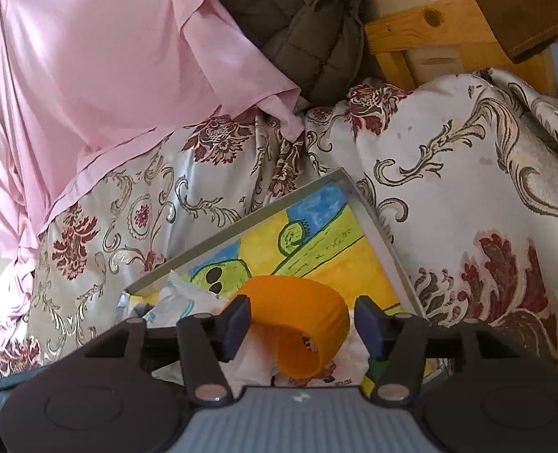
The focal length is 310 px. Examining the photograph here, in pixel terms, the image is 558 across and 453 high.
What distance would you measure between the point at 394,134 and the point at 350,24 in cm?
27.1

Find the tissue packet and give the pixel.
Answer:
(182, 301)

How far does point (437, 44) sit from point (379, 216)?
241 millimetres

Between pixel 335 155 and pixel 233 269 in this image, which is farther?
pixel 335 155

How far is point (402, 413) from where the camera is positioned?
4.8 centimetres

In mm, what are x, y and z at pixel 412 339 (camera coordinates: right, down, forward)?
(36, 31, 75)

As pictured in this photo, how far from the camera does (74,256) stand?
0.505m

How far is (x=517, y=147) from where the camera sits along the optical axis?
138 millimetres

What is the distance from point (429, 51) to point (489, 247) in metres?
0.301

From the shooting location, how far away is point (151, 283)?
412 mm

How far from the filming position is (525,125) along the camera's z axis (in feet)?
0.479

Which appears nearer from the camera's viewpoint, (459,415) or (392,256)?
(459,415)

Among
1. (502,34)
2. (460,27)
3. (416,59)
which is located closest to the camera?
(502,34)

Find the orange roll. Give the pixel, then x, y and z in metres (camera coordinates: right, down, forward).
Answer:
[299, 322], at (0.008, 0.040, 0.125)

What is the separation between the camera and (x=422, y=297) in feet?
0.655

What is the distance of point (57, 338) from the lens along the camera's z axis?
414 millimetres

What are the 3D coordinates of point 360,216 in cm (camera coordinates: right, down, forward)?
(7.9, -1.0, 29.5)

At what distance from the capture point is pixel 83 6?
0.627 metres

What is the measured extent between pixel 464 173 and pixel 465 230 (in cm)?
4.6
